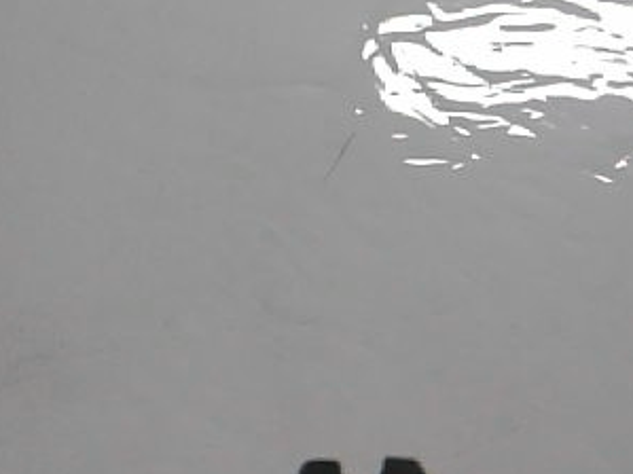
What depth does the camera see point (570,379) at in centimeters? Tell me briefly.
27.3 centimetres from the camera.

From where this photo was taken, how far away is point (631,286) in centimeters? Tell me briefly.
It's about 28.0 centimetres away.

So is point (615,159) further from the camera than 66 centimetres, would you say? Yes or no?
No.

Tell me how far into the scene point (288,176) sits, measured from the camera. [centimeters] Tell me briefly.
29.4 centimetres or so.

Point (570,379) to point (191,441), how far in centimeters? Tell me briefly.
10.1 centimetres or so.

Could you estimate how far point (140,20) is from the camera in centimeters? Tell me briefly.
It's roughly 31.1 centimetres from the lens.

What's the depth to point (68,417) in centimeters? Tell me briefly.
Approximately 27.5 centimetres.

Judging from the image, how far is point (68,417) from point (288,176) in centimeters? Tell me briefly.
roughly 8.8 centimetres

